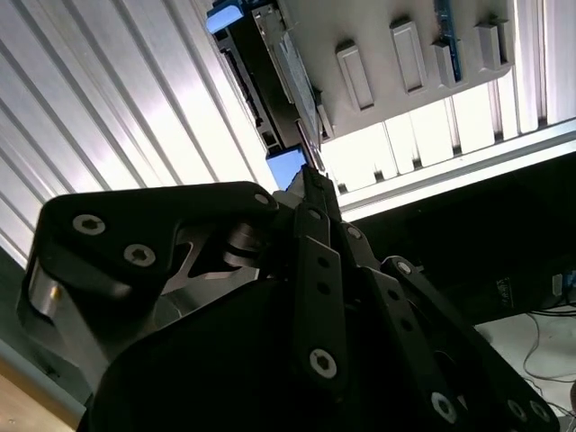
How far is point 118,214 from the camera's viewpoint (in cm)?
8.1

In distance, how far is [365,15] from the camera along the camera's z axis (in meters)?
0.283

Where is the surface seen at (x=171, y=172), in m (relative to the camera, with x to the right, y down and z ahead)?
(-0.122, -0.044, 0.375)

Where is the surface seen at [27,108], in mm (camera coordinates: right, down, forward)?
(-252, -102, 342)

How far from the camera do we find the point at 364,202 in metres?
0.388

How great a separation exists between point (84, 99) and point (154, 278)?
1.097 feet

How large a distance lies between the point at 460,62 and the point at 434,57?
2.6 cm

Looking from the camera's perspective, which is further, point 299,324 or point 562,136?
point 562,136

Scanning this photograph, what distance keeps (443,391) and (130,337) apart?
6.2 centimetres

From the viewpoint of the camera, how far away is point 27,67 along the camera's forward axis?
0.322 meters

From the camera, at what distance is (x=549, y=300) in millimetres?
1091

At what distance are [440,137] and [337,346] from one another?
1.065ft

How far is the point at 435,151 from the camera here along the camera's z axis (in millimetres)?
353

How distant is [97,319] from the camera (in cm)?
7.1

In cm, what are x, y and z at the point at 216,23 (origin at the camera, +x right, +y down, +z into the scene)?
(-3.1, -8.3, 15.4)

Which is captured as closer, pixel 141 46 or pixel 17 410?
pixel 141 46

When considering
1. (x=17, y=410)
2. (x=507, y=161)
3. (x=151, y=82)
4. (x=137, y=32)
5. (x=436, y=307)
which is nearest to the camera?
(x=436, y=307)

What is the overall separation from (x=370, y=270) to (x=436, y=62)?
269 millimetres

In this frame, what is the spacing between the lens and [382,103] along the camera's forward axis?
0.319 meters

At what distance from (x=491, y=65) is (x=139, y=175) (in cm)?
34.4

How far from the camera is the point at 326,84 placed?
1.023ft

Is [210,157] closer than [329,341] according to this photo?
No

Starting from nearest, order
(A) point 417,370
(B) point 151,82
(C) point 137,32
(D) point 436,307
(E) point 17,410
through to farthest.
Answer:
1. (A) point 417,370
2. (D) point 436,307
3. (C) point 137,32
4. (B) point 151,82
5. (E) point 17,410
